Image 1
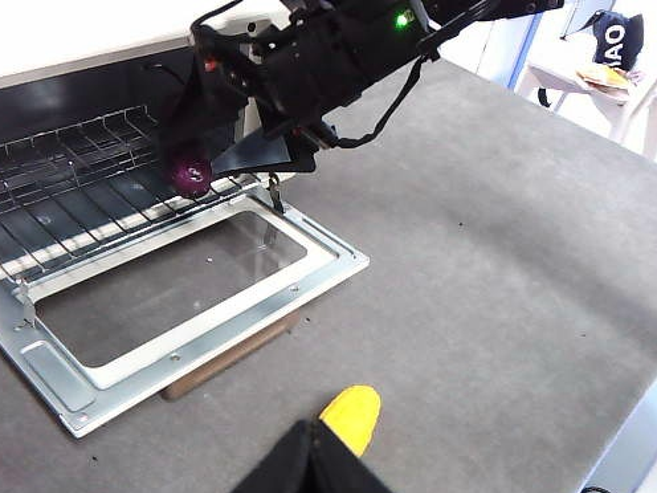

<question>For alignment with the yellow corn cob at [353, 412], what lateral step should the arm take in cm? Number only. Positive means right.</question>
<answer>3.0</answer>
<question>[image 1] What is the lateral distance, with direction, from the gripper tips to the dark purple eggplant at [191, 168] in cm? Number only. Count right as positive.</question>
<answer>-10.1</answer>
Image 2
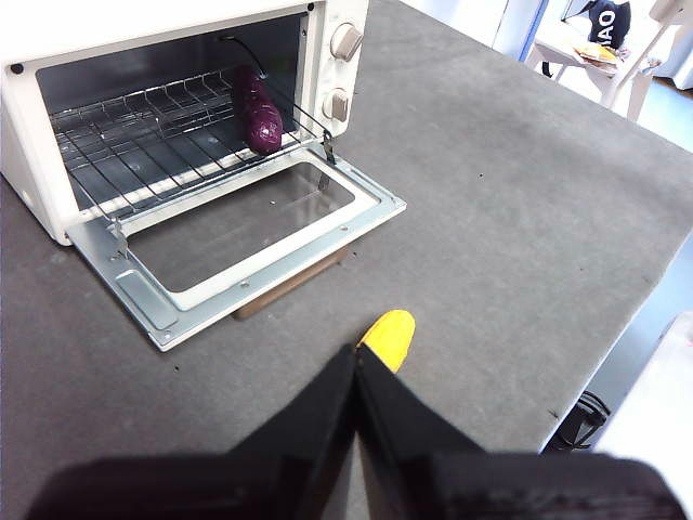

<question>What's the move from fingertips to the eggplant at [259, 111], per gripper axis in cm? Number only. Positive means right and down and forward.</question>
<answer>(-9.1, -3.9, 38.5)</answer>
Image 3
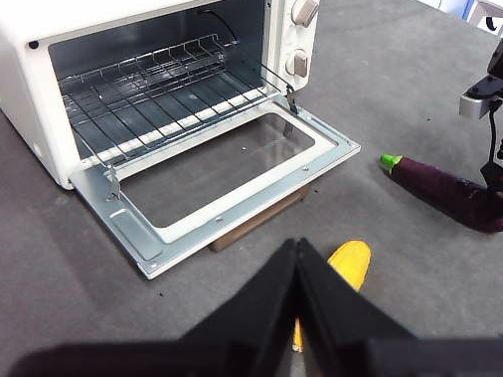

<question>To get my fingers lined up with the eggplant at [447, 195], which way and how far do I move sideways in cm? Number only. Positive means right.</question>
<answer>17.8</answer>
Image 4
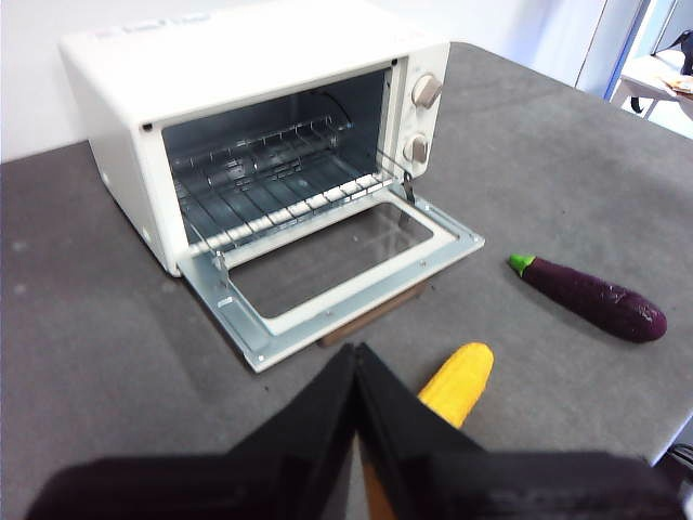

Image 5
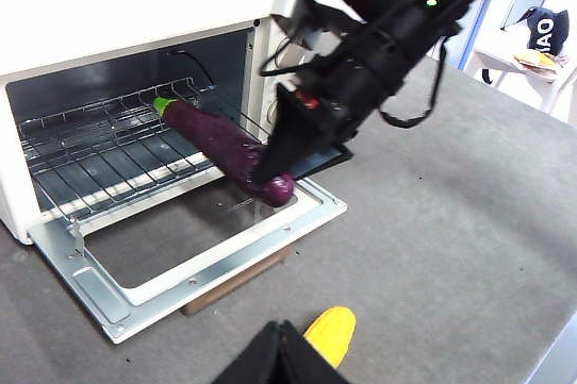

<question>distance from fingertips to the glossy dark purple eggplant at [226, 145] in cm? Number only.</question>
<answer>34.7</answer>
